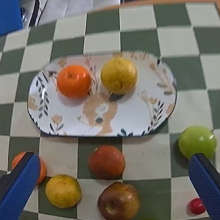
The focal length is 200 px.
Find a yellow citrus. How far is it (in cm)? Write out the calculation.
Pixel: (118, 75)
Edge pixels: (106, 62), (132, 90)
Size in pixels = sqrt((132 - 106)^2 + (90 - 62)^2) = 38 px
Real size: about 6.1 cm
Distance = focal length * real size / size in pixels = 200 * 6.1 / 38 = 32.1 cm
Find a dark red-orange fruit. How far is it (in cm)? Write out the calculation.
Pixel: (106, 162)
Edge pixels: (88, 162), (125, 162)
Size in pixels = 125 - 88 = 37 px
Real size: about 5.5 cm
Distance = focal length * real size / size in pixels = 200 * 5.5 / 37 = 29.7 cm
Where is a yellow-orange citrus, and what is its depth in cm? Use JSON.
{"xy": [64, 190], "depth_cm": 27.0}
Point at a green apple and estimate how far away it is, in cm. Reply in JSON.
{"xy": [197, 142], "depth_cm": 26.7}
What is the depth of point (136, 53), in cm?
35.5
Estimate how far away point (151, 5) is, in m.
0.42
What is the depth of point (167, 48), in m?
0.38
